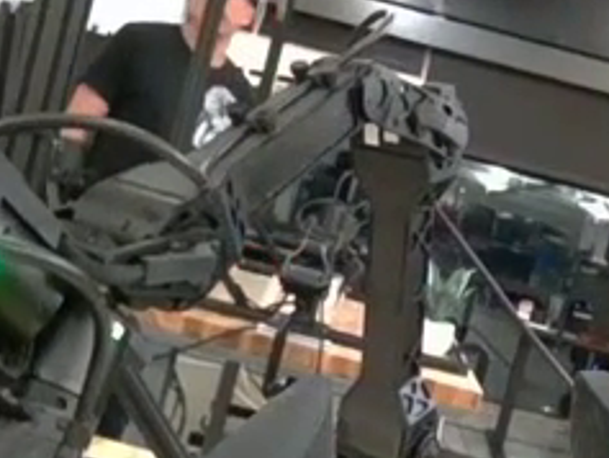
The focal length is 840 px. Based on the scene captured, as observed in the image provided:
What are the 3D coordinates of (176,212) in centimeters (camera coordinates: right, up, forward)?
(-6.7, 0.8, 45.3)

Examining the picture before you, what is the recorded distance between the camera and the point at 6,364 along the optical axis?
372 millimetres

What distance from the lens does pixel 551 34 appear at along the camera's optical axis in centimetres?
386.6

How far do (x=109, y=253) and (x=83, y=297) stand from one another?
1.68 inches

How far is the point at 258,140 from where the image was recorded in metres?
0.50

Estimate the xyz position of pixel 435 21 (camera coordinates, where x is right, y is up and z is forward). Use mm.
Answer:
(615, 951, 3871)

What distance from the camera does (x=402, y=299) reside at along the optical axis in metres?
0.61

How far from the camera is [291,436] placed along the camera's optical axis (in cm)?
8.6

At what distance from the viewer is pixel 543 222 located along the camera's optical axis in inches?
148.64

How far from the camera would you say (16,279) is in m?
0.37

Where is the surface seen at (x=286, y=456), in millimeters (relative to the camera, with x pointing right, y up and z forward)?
(-2, -22, 80)

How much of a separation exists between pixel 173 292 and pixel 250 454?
0.35 m

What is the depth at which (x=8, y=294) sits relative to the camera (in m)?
0.37

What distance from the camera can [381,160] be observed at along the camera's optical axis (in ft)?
1.87
